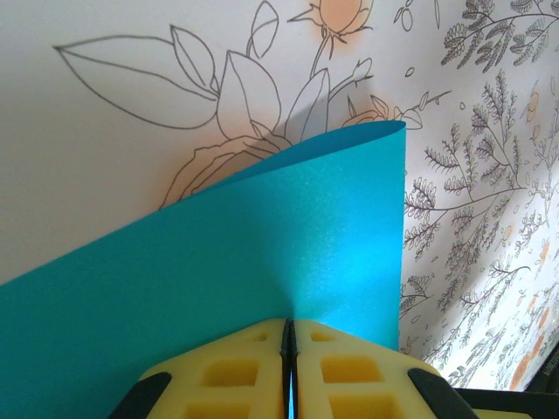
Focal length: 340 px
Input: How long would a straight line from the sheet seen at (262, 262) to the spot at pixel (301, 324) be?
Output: 0.019 m
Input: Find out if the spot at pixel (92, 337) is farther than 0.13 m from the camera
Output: no
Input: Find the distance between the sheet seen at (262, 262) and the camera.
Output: 0.078 m
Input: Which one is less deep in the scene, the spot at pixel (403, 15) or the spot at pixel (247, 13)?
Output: the spot at pixel (247, 13)
